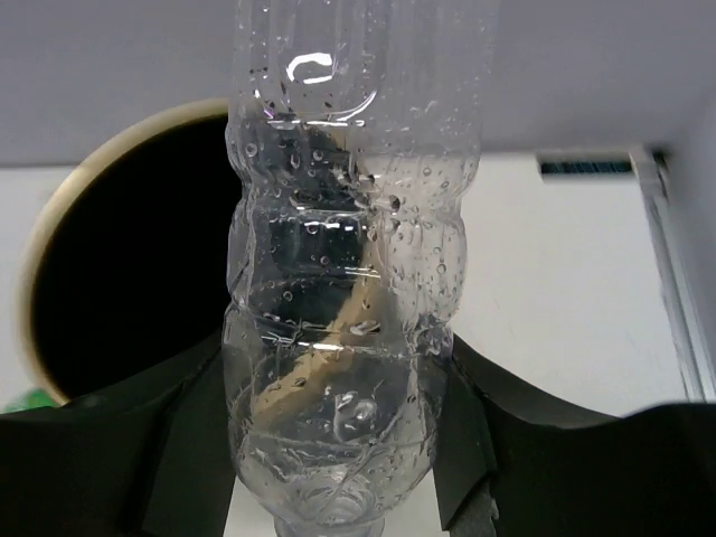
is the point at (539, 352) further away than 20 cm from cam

yes

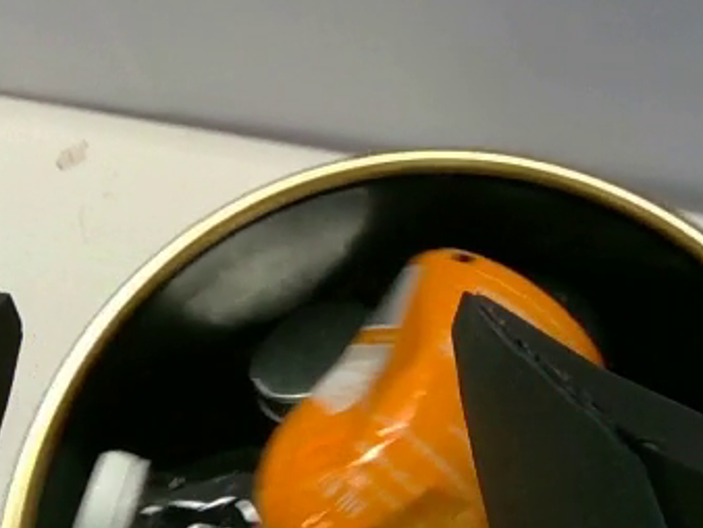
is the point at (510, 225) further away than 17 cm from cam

yes

